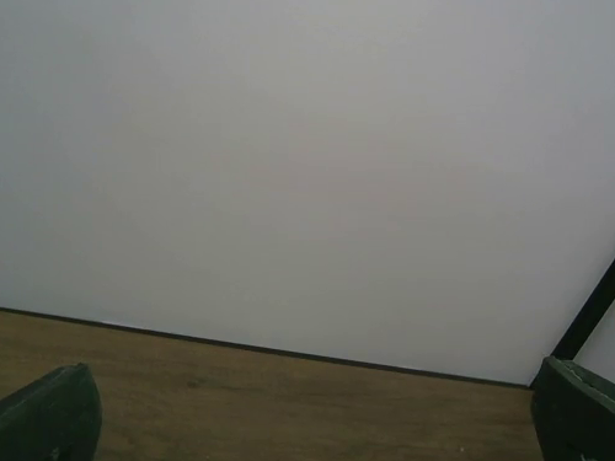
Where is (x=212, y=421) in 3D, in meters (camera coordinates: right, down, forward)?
(-0.124, 0.248, 0.636)

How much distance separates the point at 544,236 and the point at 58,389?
92.5 cm

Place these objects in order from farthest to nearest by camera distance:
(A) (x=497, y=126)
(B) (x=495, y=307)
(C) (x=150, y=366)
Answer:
1. (B) (x=495, y=307)
2. (A) (x=497, y=126)
3. (C) (x=150, y=366)

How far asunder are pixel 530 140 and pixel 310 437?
57.2 cm

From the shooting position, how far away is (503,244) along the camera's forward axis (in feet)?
2.826

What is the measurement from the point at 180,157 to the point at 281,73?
18.0cm

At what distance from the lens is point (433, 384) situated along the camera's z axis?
2.938 feet

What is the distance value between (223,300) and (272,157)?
249 millimetres

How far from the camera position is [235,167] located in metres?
0.685

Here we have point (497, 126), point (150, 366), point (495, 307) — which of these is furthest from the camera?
point (495, 307)

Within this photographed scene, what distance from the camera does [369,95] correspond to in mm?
681

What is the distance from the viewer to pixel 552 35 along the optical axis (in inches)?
27.62

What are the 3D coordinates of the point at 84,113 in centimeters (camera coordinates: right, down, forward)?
(-28.4, -14.9, 60.8)

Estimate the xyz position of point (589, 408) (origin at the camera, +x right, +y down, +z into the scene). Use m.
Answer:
(0.045, 0.028, 0.076)

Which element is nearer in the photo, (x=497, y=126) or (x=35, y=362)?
(x=35, y=362)

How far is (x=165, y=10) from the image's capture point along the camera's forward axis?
57.5 cm

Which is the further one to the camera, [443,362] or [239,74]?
[443,362]

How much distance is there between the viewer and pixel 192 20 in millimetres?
587

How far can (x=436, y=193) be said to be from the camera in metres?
0.780

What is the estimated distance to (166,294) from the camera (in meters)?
0.753

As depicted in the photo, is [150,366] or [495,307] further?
[495,307]

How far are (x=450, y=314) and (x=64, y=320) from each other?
25.88 inches

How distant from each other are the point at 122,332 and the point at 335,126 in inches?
17.26
